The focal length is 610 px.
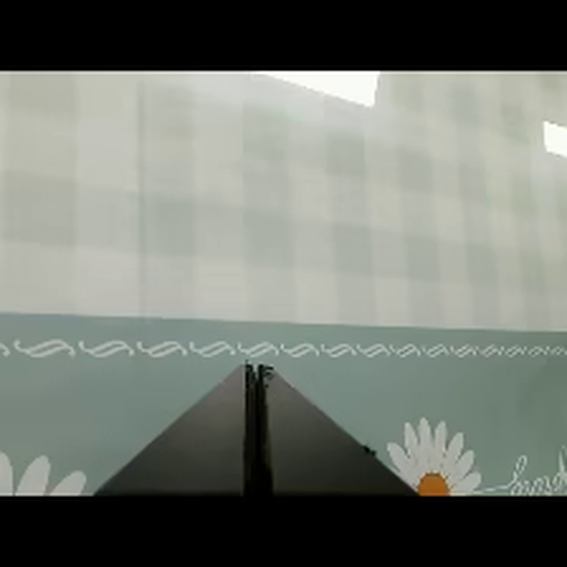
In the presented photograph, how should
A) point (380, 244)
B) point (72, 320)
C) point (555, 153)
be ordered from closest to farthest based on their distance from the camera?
point (72, 320)
point (380, 244)
point (555, 153)

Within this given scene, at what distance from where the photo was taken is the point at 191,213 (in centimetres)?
40.1

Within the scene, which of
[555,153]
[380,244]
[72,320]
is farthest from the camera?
[555,153]

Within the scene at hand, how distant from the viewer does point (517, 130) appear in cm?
62.6

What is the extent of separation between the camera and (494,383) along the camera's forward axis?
539 millimetres

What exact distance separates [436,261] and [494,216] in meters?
0.102

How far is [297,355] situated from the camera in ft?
1.404

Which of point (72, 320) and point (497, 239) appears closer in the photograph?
point (72, 320)

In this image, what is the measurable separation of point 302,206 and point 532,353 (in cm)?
28.5

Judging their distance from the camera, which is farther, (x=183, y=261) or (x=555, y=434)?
(x=555, y=434)

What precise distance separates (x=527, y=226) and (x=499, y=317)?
112mm

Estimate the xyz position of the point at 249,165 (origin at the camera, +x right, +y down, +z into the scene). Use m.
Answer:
(-0.011, -0.091, 0.434)

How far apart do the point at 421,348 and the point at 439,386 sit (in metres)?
0.035

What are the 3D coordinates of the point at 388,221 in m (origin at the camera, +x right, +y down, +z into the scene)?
(0.102, -0.059, 0.500)

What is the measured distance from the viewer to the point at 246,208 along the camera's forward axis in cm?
42.6

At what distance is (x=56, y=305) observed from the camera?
13.54 inches

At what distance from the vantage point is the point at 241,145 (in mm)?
433

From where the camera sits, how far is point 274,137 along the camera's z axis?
0.450 meters

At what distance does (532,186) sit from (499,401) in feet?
0.763

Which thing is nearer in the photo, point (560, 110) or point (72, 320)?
point (72, 320)

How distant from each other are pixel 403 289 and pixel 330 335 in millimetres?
89

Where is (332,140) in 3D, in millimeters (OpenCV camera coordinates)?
(54, -121, 482)

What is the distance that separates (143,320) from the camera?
0.371m
